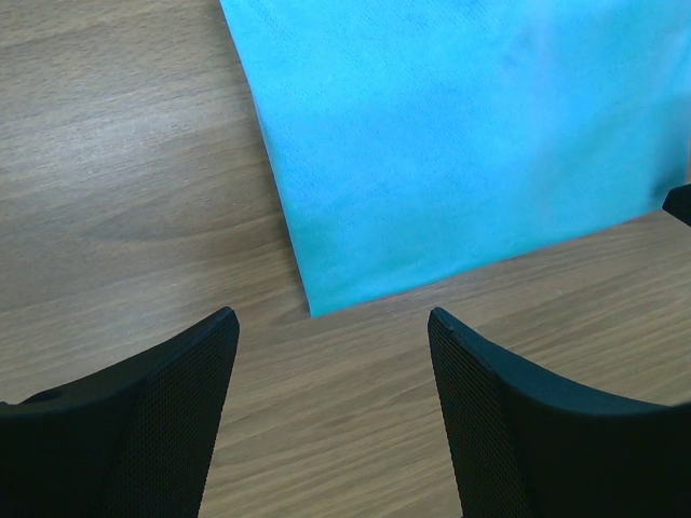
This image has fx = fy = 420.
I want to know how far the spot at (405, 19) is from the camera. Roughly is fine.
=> Approx. 0.19 meters
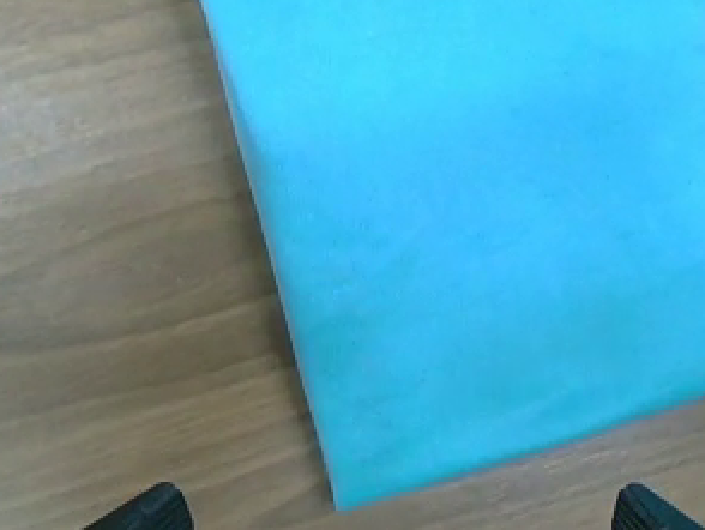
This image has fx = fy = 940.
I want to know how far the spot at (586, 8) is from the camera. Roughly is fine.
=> Approx. 0.23 meters
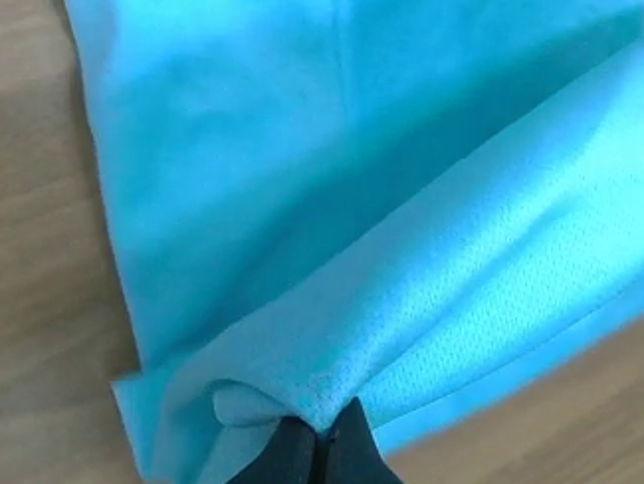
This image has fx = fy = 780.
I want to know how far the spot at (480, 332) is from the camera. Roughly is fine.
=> Approx. 0.16 meters
